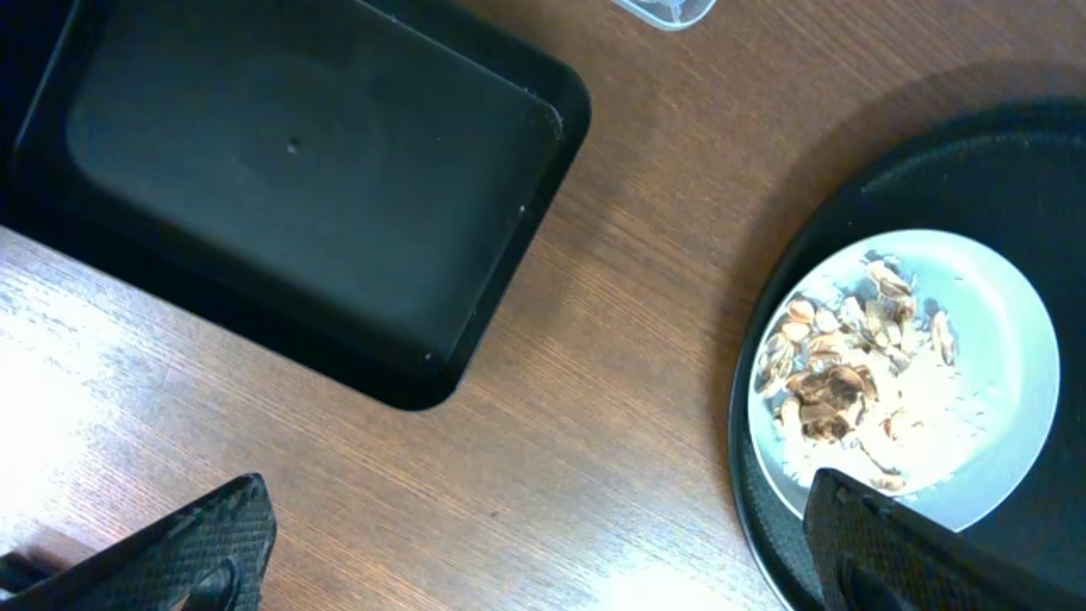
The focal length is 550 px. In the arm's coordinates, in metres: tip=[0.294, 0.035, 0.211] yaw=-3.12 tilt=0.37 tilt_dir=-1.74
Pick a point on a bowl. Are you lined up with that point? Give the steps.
Bowl: pixel (971, 285)
Where the gripper would land: (515, 331)
Offset right in the image ≈ 0.264 m
Offset up in the image ≈ 0.027 m
Image right, in the arm's axes = (cos(yaw), sin(yaw)) = (cos(-3.12), sin(-3.12)) = (-1.000, -0.022)
Image up, in the arm's axes = (-sin(yaw), cos(yaw)) = (0.022, -1.000)
Move = offset right × image right + offset up × image up = 0.264 × (-1.000, -0.022) + 0.027 × (0.022, -1.000) = (-0.263, -0.033) m
Goal = tip + move = (0.294, 0.035) + (-0.263, -0.033) = (0.031, 0.002) m
Length of the move = √((-0.263)² + (-0.033)²) = 0.265 m
Lined up (within 0.02 m)? 0.265 ≥ 0.02, so no
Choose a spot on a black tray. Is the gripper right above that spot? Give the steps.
Black tray: pixel (292, 158)
Where the gripper would land: (515, 331)
Offset right in the image ≈ -0.119 m
Offset up in the image ≈ 0.094 m
Image right, in the arm's axes = (cos(yaw), sin(yaw)) = (cos(-3.12), sin(-3.12)) = (-1.000, -0.022)
Image up, in the arm's axes = (-sin(yaw), cos(yaw)) = (0.022, -1.000)
Move = offset right × image right + offset up × image up = -0.119 × (-1.000, -0.022) + 0.094 × (0.022, -1.000) = (0.121, -0.091) m
Goal = tip + move = (0.294, 0.035) + (0.121, -0.091) = (0.415, -0.056) m
Length of the move = √(0.121² + (-0.091)²) = 0.151 m
Lined up (within 0.02 m)? 0.151 ≥ 0.02, so no
